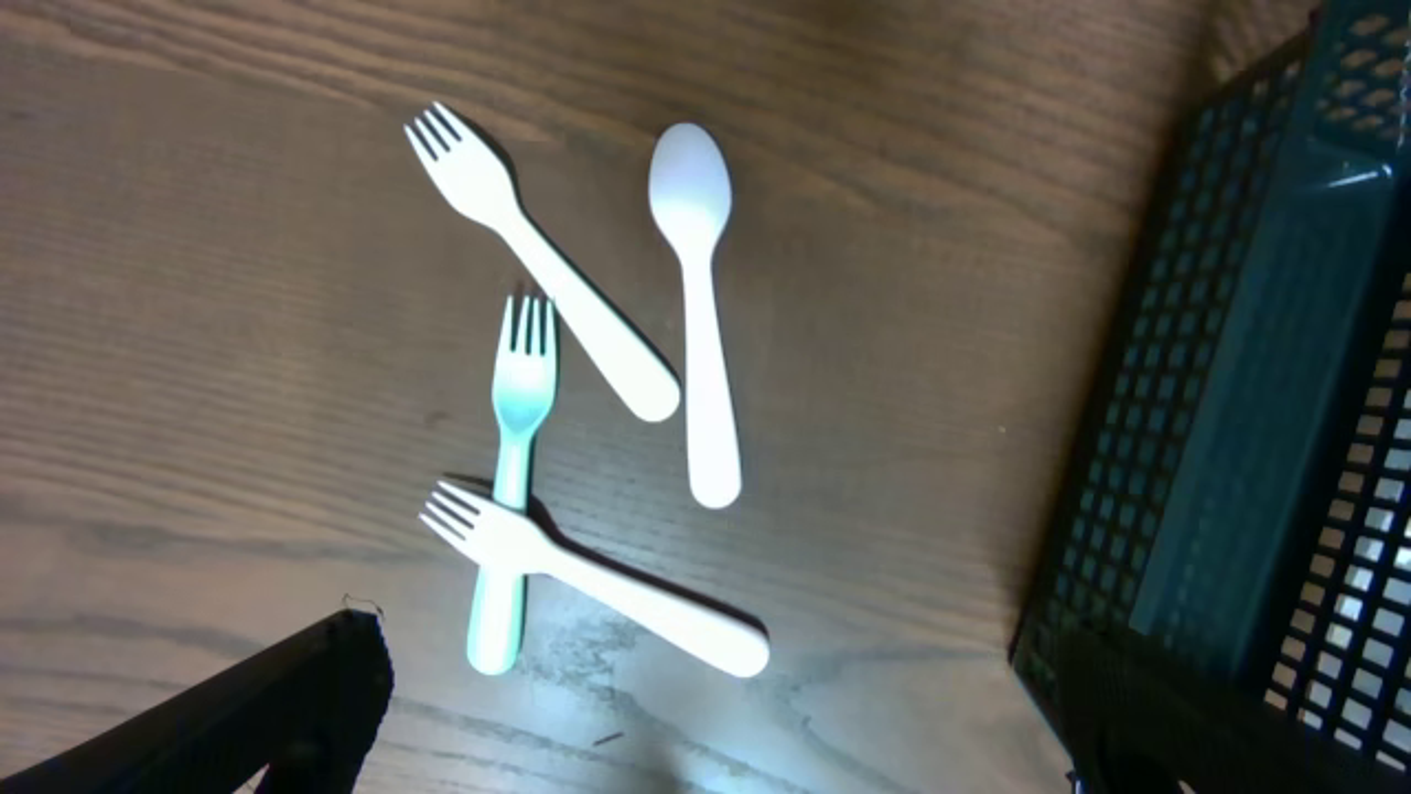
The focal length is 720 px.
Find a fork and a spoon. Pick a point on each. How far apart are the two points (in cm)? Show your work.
Fork: at (464, 164), depth ≈ 29.0 cm
Spoon: at (688, 186), depth ≈ 29.5 cm
Difference across the image ≈ 9.2 cm
Depth difference = 29.5 - 29.0 = 0.5 cm
Total distance = √(difference across the image² + depth difference²) = √(9.2² + 0.5²) = 9.2 cm
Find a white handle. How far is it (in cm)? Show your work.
Position in the image: (640, 376)
Edges: (517, 219), (669, 414)
Size in pixels = √((669 - 517)² + (414 - 219)²) = 247 px
Physical size ≈ 10.3 cm
Depth = focal length · physical size / size in pixels = 720 · 10.3 / 247 = 30.0 cm
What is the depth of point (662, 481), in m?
0.309
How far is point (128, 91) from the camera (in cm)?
29.1
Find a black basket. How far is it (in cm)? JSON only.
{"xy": [1226, 548], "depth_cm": 31.5}
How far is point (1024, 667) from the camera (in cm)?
30.6
